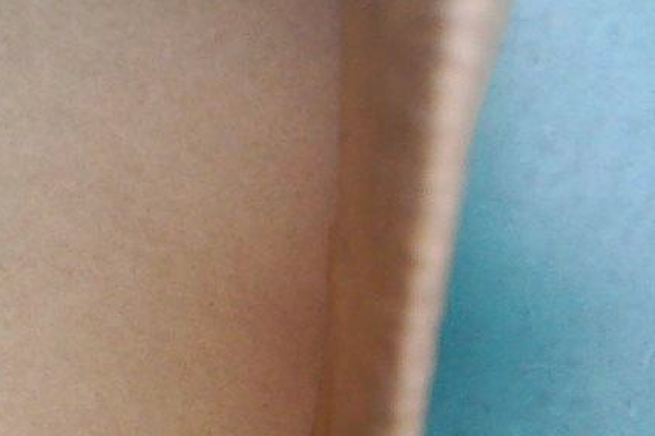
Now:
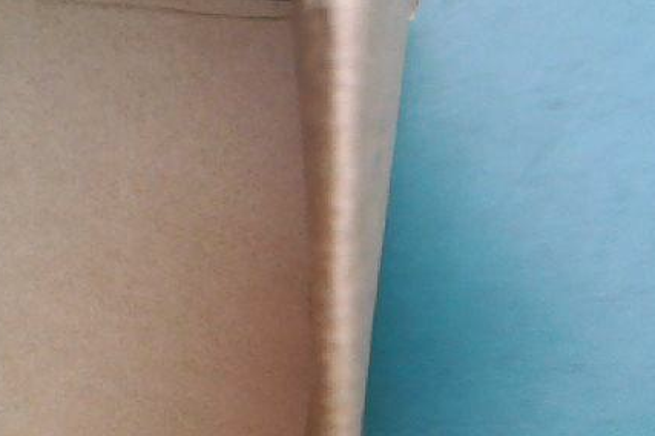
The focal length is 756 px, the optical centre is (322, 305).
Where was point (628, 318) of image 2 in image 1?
out of view
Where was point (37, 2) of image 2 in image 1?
out of view
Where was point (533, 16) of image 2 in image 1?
out of view
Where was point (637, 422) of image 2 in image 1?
out of view
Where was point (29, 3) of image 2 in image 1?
out of view
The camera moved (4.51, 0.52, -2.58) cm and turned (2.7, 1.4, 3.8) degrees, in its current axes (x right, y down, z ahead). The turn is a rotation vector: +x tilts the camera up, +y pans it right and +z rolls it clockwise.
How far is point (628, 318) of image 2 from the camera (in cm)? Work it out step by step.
In image 1: out of view, so can't triangulate
Depth ≈ 19.3 cm
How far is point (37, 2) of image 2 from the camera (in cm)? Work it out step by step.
In image 1: out of view, so can't triangulate
Depth ≈ 18.7 cm
